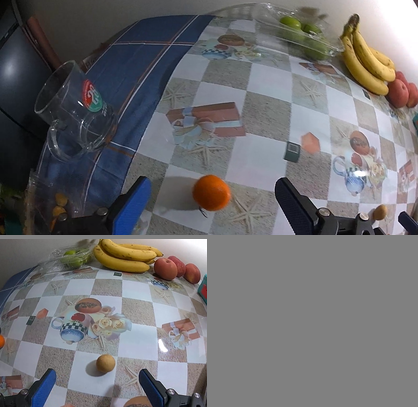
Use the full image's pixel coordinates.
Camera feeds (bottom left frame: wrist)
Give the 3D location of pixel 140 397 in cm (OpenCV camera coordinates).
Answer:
(5.5, 10.2, 11.5)

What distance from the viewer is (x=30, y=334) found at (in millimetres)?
180

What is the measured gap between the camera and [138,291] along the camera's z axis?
0.732 feet

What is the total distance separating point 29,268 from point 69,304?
18.07 inches

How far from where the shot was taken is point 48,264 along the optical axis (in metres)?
0.29

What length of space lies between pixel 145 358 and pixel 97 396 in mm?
91

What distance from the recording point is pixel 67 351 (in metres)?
0.16

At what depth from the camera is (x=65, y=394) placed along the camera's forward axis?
120 mm

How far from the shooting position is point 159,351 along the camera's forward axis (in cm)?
15.0

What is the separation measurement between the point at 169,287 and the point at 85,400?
0.32m

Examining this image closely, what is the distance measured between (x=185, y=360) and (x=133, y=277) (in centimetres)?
22.7

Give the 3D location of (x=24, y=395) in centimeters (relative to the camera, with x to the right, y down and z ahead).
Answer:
(-6.1, 5.3, 4.9)

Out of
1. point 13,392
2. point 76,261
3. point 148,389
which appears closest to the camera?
point 148,389

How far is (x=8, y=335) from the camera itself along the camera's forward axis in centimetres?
18.4

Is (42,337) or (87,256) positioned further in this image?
(87,256)

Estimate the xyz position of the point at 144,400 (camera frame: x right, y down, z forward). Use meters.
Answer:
(0.062, 0.106, 0.112)

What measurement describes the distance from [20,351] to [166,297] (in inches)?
13.50

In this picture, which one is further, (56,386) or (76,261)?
(76,261)

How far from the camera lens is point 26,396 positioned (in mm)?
49

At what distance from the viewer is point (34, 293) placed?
0.815 ft

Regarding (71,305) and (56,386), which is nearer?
(56,386)

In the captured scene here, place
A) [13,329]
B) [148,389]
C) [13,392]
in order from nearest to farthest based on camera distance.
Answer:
[148,389]
[13,392]
[13,329]

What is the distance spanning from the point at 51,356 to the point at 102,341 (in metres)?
0.09
